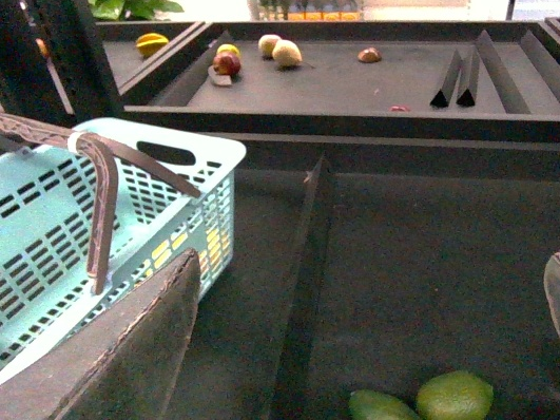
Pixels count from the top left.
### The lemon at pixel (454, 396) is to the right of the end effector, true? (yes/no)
Yes

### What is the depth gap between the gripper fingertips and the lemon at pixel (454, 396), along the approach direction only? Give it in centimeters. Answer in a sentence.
Along where the gripper points, the separation between its tips and the lemon at pixel (454, 396) is 17.6 cm.

